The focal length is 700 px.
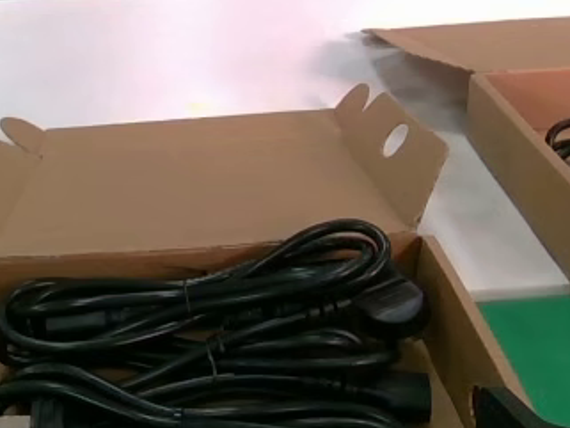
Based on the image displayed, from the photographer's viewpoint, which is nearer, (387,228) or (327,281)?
(327,281)

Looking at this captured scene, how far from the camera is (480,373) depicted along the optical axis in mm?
311

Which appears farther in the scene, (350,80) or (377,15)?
(377,15)

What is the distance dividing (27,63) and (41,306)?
1.302 ft

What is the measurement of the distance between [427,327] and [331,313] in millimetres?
54

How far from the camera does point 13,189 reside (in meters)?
0.431

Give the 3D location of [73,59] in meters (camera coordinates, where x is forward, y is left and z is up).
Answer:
(0.658, 0.208, 0.151)

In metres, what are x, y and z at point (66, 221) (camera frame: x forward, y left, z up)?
(0.397, 0.127, -0.004)

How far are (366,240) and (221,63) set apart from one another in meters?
0.346

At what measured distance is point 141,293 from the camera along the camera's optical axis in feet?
1.135

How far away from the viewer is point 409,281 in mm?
344

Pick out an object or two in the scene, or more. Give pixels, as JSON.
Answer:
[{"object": "cables", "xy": [206, 311]}]

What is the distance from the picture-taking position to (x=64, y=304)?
1.117 feet

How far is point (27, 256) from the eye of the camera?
357mm

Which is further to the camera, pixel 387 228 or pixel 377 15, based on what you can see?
pixel 377 15

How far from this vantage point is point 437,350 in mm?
351

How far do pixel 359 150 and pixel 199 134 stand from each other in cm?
12.1

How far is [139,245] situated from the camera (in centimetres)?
36.7
